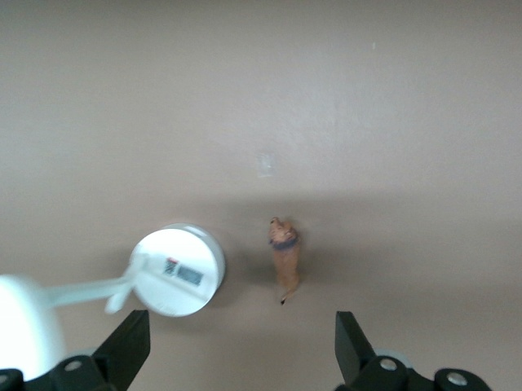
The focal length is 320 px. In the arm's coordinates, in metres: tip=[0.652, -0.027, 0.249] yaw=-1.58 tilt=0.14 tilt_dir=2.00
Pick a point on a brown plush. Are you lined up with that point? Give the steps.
Brown plush: at (285, 240)
Going straight down, the gripper lands at: (275, 231)
Offset right in the picture ≈ 0.011 m
Offset up in the picture ≈ -0.009 m
Picture right, in the arm's axes = (cos(yaw), sin(yaw)) = (cos(-1.58), sin(-1.58)) = (-0.009, -1.000)
Picture up, in the arm's axes = (-sin(yaw), cos(yaw)) = (1.000, -0.009)
Move = offset right × picture right + offset up × picture up = 0.011 × (-0.009, -1.000) + (-0.009) × (1.000, -0.009) = (-0.009, -0.011) m
New position = tip + move = (0.652, -0.027) + (-0.009, -0.011) = (0.643, -0.038) m
Length of the move = √((-0.009)² + (-0.011)²) = 0.014 m
Lined up (within 0.02 m)? 0.014 < 0.02, so yes
